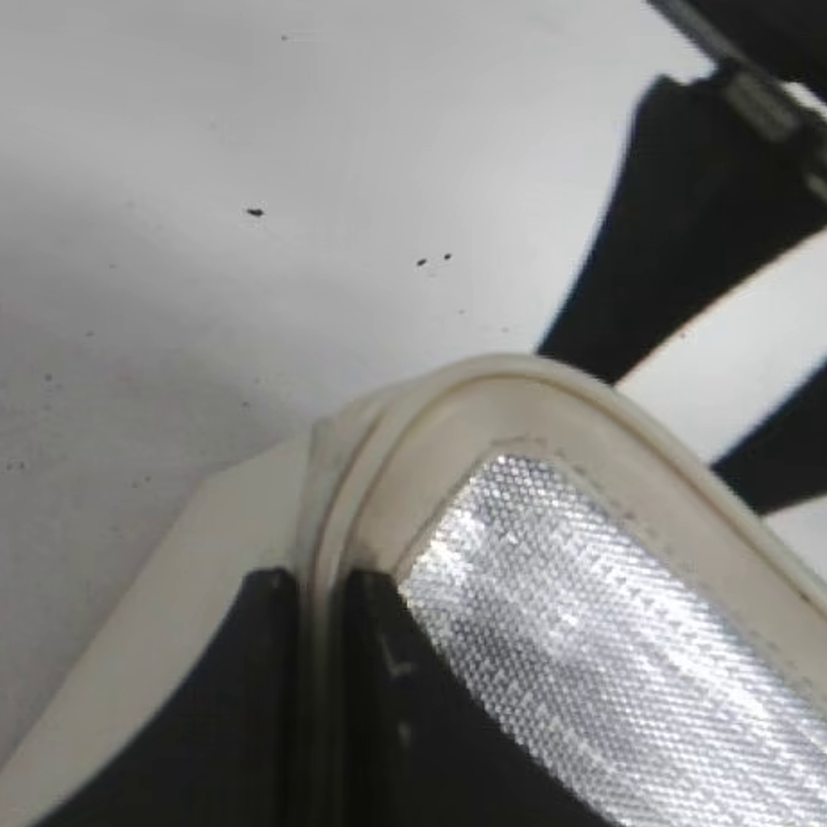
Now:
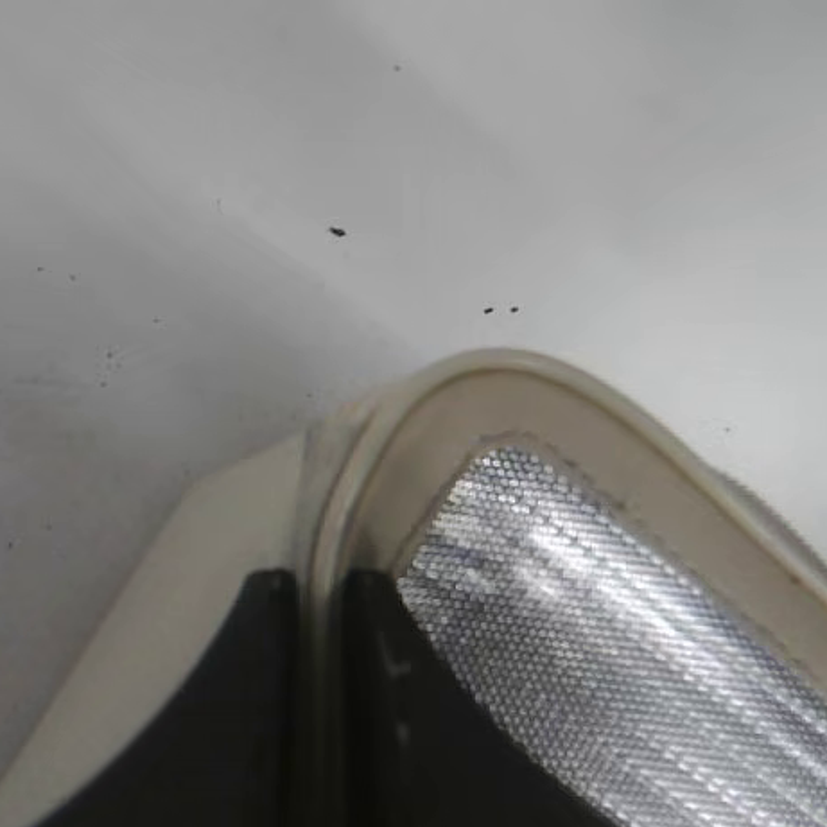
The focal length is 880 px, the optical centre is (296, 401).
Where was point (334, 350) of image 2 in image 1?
[275, 332]
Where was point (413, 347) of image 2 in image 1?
[353, 312]
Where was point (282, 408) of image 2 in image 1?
[234, 399]
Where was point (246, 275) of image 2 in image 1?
[172, 275]
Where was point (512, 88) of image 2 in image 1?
[404, 34]
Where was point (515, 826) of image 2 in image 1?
on the gripper
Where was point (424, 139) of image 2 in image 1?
[324, 103]
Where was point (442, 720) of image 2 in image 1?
on the gripper
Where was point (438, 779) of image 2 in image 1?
on the gripper
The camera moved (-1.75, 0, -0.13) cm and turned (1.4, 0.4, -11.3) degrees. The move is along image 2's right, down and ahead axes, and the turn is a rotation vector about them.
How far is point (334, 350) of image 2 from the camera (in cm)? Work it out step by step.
Same point in image 1: (275, 332)
Lens distortion: small
Without the rotation = (275, 332) rotated by (-1.4, -0.4, 11.3) degrees = (281, 350)
Parallax in x = 281 - 334 = -53 px
Pixels from centre = 281 - 296 = -15 px
Depth = (focal length · move right - pixels from centre · move ahead) / parallax = (880 · (-1.75) - (-15) · (-0.13)) / (-53) = (-1540 - 1.95) / (-53) = -1541.95 / (-53) = 29.1 cm
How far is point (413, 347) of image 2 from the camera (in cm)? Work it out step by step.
Same point in image 1: (353, 312)
Lens distortion: small
Without the rotation = (353, 312) rotated by (-1.4, -0.4, 11.3) degrees = (361, 346)
Parallax in x = 361 - 413 = -52 px
Pixels from centre = 361 - 296 = 65 px
Depth = (focal length · move right - pixels from centre · move ahead) / parallax = (880 · (-1.75) - 65 · (-0.13)) / (-52) = (-1540 - (-8.45)) / (-52) = -1531.55 / (-52) = 29.5 cm
